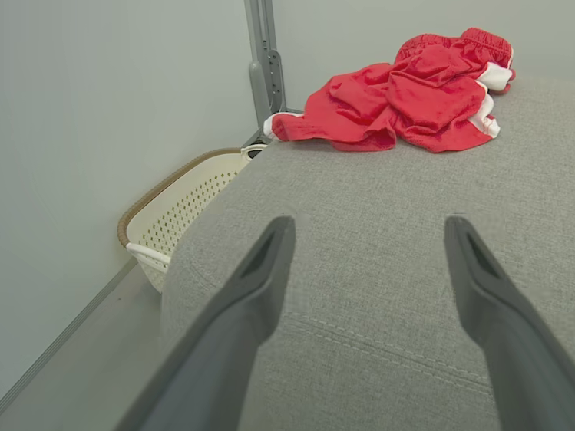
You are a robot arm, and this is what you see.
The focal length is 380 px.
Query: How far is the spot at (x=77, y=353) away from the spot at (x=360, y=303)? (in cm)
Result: Roughly 48.3 centimeters in a straight line.
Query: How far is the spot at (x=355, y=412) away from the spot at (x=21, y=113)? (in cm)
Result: Roughly 47.8 centimeters in a straight line.
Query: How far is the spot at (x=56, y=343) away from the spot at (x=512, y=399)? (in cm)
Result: Roughly 63.9 centimeters in a straight line.
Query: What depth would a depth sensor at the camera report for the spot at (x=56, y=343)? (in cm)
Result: 57.3 centimeters.
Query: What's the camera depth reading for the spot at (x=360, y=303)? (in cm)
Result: Depth: 24.4 centimeters.
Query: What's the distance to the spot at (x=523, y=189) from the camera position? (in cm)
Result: Looks like 27.8 centimeters.
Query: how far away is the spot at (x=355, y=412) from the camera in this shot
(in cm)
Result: Roughly 24.6 centimeters.
